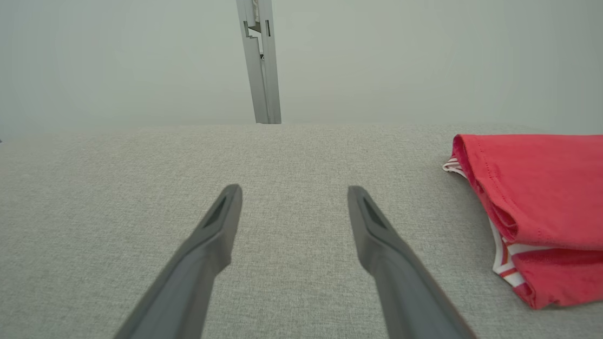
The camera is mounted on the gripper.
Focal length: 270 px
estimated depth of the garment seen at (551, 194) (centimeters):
20.5
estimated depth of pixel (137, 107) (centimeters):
76.3
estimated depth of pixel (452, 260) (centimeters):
21.1
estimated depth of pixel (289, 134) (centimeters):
40.9
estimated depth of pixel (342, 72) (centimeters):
67.8
